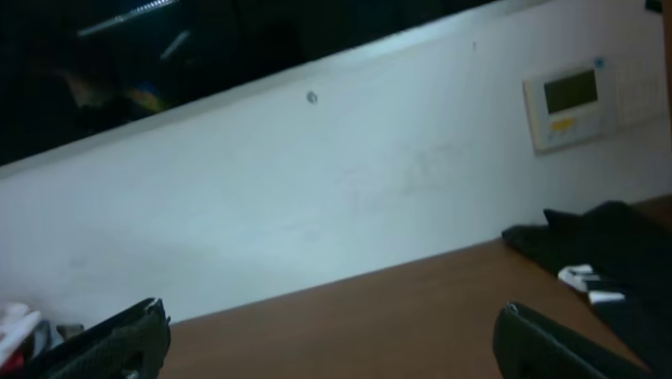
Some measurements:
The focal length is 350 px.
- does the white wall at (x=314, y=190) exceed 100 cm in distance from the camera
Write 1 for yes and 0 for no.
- 0
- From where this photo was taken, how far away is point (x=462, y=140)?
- around 57.5 cm
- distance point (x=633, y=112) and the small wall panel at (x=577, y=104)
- around 8.8 cm
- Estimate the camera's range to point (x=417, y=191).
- around 59.7 cm
